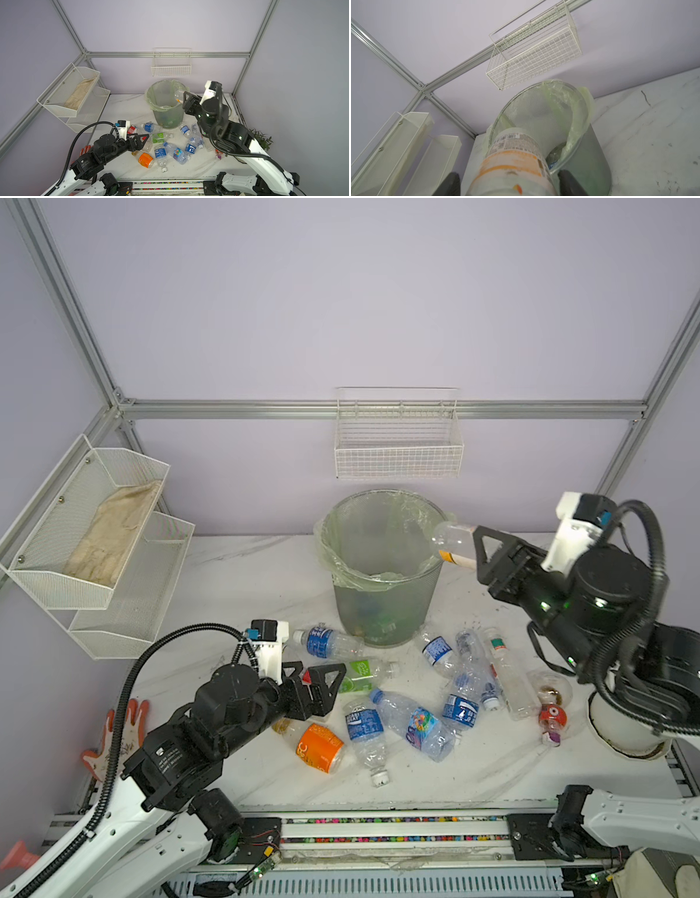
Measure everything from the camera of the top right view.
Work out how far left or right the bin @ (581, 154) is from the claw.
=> 14.7 centimetres right.
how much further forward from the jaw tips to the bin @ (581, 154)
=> Approx. 17.0 centimetres.
